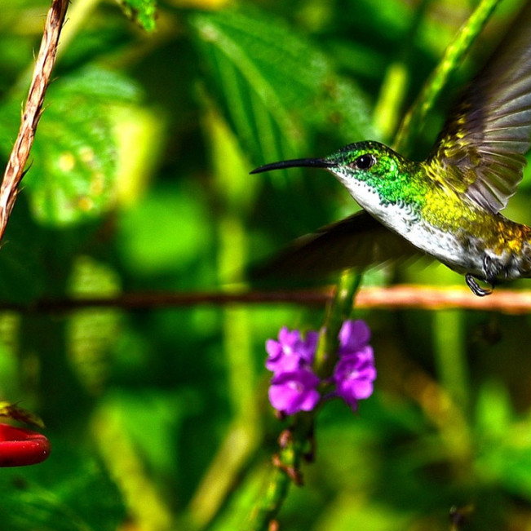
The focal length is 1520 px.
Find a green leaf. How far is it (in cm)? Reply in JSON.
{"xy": [274, 84], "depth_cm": 47.6}
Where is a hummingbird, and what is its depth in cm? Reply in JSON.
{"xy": [453, 188], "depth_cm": 40.0}
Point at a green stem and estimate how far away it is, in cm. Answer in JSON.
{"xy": [481, 15], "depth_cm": 34.1}
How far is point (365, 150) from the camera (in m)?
0.364
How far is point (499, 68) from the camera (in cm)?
38.1
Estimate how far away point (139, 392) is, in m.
0.618
